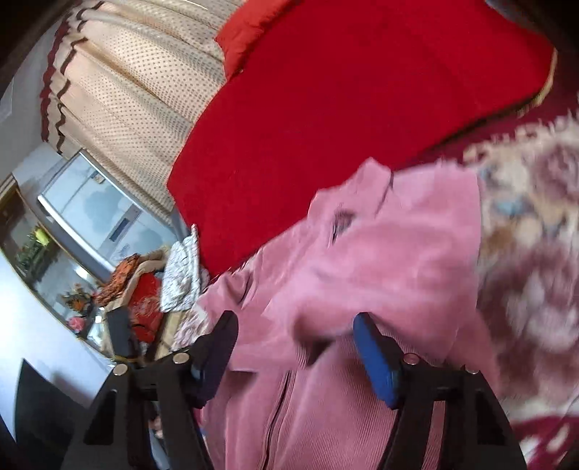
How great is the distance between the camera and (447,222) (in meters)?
0.143

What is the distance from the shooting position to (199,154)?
2.383 ft

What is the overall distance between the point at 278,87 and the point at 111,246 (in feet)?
4.300

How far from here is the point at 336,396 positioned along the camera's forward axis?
15.0cm

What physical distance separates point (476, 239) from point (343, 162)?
1.203 ft

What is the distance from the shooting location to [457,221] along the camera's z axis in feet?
0.442

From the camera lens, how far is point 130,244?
3.757 ft

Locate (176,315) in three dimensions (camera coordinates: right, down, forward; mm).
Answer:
(-519, 269, 867)

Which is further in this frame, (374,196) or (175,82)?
(175,82)

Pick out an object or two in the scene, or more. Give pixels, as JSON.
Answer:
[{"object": "dotted beige curtain", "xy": [144, 79]}]

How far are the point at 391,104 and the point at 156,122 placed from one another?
3.726 feet

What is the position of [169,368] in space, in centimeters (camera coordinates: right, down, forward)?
(-4.6, 4.2, 6.6)

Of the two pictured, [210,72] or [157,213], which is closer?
[210,72]

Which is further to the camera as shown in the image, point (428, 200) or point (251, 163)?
point (251, 163)

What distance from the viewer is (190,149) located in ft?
2.503

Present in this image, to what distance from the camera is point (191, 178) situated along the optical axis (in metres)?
0.806

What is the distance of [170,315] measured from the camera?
865mm

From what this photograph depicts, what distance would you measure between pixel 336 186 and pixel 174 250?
2.791 ft
